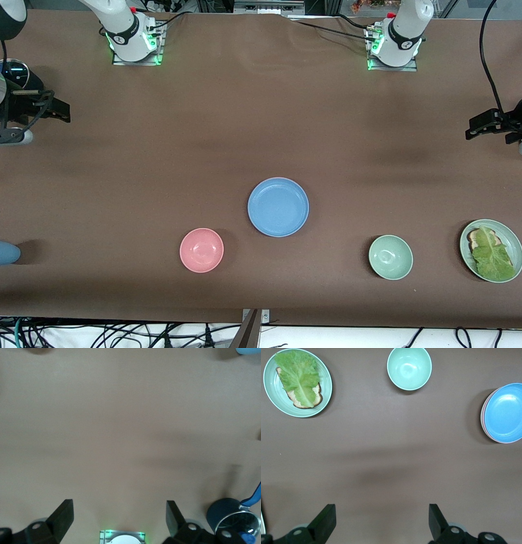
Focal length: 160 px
Prompt: Is the blue plate near 505,412 more distant from the camera than 30cm? True or false?
Response: True

Prompt: For the log: distance between the blue plate near 505,412 and the surface at 462,387?
Response: About 18.1cm

Prompt: Give me the depth of the surface at 462,387.
Response: About 54.2cm

Prompt: Estimate how far from the lens the surface at 296,392 is.
Response: About 47.5cm

Prompt: How far apart, point to point, are the surface at 465,503 and the surface at 296,392?
Response: About 71.3cm

Prompt: How far from the camera would you say the surface at 486,356 is?
Response: About 53.1cm

